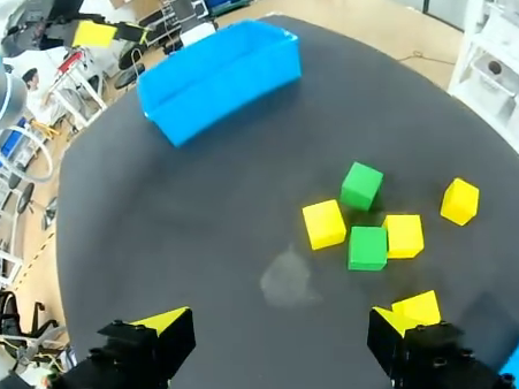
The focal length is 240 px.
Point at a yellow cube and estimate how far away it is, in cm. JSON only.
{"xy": [323, 220], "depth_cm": 19.9}
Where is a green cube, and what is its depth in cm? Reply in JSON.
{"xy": [363, 183], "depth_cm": 20.6}
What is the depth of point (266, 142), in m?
0.28
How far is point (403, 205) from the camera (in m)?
0.22
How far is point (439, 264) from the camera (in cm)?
19.3
